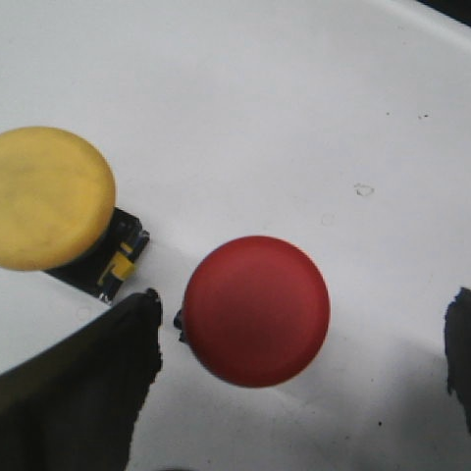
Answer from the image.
1. Which way should I push the red button seen at column 255, row 304 to get it farther from the yellow button seen at column 53, row 181: left or right, from the camera's view?
right
2. If a horizontal line swept down the image from its top edge, which would it touch first, the red button seen at column 255, row 304 or the yellow button seen at column 53, row 181?
the yellow button
3. If objects in the photo were listed from top to bottom, which of the yellow button seen at column 53, row 181 or the red button seen at column 255, row 304 would come later?
the red button
4. If the red button seen at column 255, row 304 is nudged a bit to the left in the camera view, does the horizontal gap between it and the yellow button seen at column 53, row 181 shrink?
yes
